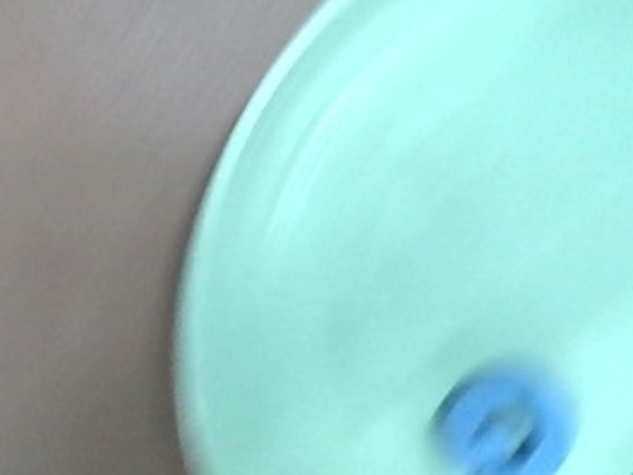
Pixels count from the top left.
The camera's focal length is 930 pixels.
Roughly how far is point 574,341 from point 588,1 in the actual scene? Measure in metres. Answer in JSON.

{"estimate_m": 0.078}

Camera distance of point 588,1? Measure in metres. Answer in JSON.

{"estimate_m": 0.214}

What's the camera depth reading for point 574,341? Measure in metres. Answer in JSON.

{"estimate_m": 0.225}

